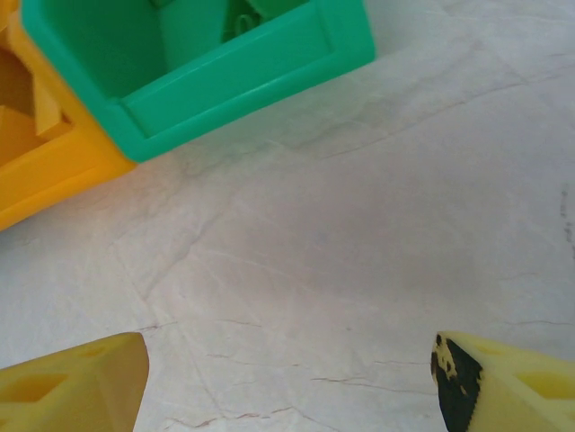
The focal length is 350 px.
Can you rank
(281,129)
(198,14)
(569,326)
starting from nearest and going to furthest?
1. (569,326)
2. (281,129)
3. (198,14)

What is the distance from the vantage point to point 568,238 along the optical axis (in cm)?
12.3

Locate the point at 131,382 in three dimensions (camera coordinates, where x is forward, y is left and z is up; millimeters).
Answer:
(85, 37, -40)

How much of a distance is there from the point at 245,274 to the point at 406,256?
0.244 feet

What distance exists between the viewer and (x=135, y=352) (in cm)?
8.7

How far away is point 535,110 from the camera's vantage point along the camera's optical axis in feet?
0.44

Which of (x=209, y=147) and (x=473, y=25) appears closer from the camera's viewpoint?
(x=473, y=25)

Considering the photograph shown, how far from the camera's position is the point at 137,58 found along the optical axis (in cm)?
17.9

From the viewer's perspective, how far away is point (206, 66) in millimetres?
142

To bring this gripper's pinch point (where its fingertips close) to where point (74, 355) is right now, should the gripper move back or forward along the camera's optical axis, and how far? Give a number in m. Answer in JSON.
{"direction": "back", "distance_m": 0.017}

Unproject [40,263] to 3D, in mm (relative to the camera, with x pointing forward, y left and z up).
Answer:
(230, 160, -30)

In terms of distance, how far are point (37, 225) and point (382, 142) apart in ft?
0.76

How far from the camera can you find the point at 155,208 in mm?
199

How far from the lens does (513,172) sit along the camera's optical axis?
13.3 centimetres

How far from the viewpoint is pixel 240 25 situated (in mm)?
166

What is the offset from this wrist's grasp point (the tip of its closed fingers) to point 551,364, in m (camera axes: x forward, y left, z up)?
(-0.022, -0.052, 0.006)

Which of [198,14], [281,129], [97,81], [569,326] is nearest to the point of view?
[569,326]

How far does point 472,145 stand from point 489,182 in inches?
0.65

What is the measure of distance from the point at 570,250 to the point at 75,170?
8.38 inches

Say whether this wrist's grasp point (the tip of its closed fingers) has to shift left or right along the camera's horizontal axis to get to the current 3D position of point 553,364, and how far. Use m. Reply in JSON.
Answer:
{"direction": "right", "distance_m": 0.053}

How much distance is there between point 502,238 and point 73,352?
0.14 metres

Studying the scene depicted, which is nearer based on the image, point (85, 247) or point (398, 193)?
point (398, 193)

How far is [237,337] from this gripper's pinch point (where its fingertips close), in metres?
0.08

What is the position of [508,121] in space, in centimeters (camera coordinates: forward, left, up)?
(13.7, -8.8, 3.7)

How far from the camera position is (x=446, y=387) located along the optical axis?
85 millimetres

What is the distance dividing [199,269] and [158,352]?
0.05 m
